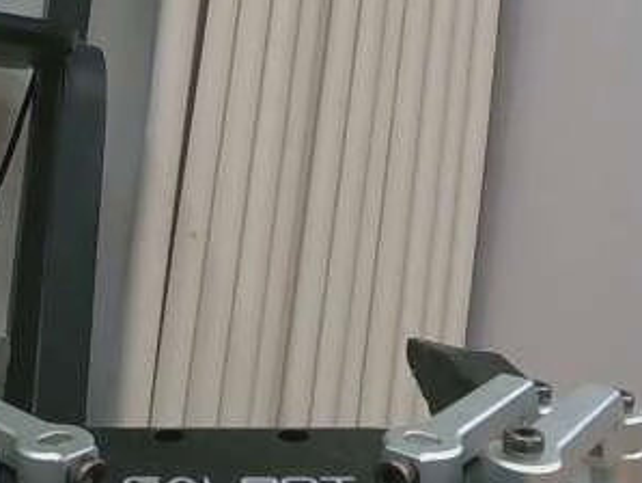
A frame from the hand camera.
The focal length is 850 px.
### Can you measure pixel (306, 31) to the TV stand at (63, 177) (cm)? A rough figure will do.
31 cm

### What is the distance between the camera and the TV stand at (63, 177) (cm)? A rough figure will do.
65 cm

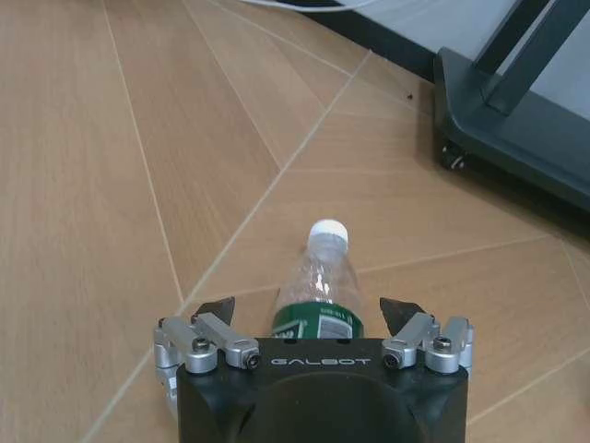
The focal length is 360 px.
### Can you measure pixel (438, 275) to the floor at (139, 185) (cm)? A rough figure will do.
30 cm

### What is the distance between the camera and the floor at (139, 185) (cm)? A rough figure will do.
31 cm

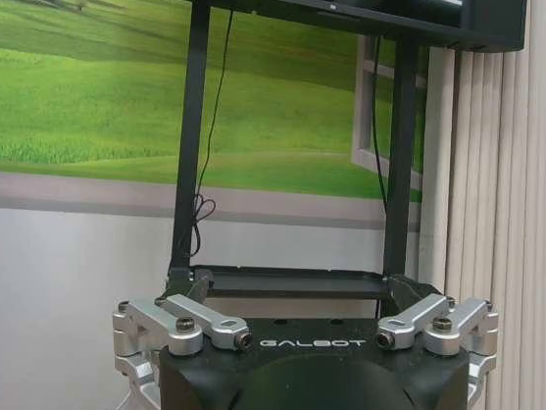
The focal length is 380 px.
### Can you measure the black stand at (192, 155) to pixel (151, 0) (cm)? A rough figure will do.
44 cm

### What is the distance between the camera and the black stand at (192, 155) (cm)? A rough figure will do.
83 cm

